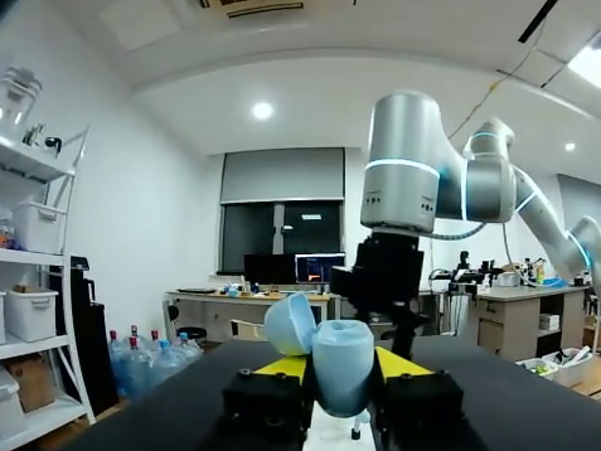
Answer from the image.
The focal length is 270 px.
* **point <381, 130> or point <166, 323> farther away:** Point <166, 323>
* **camera range to point <411, 129>:** 0.28 m
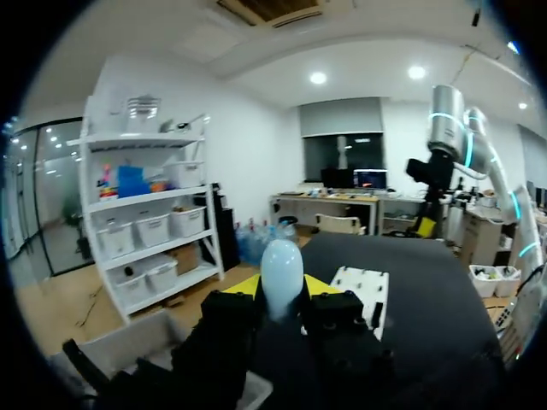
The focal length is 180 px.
* **point <366, 295> or point <434, 173> farther away:** Point <366, 295>
* **camera range to point <280, 170>:** 3.24 m
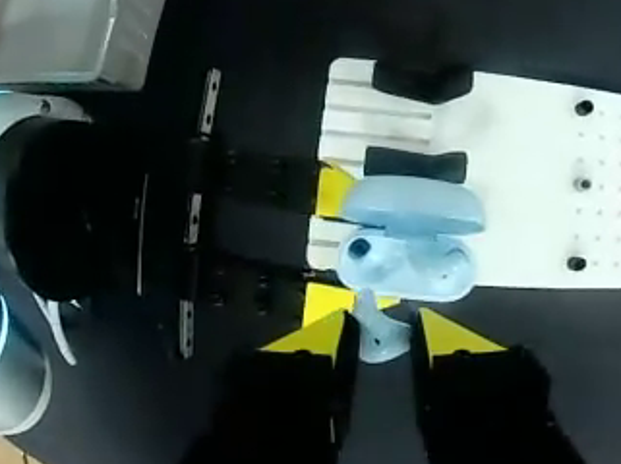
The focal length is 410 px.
* **point <225, 80> or point <366, 161> farther away:** Point <225, 80>
* **camera range to point <531, 318>:** 0.27 m
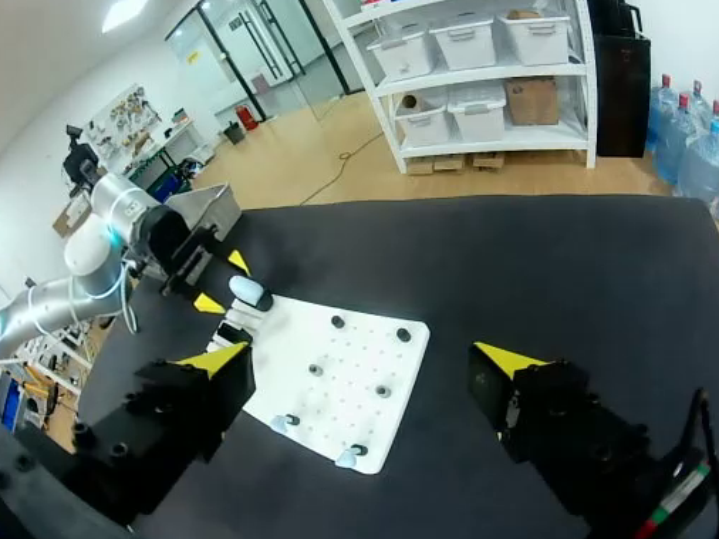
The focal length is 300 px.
* **point <337, 61> or point <353, 315> farther away:** Point <337, 61>
* **camera range to point <522, 6>:** 0.96 m
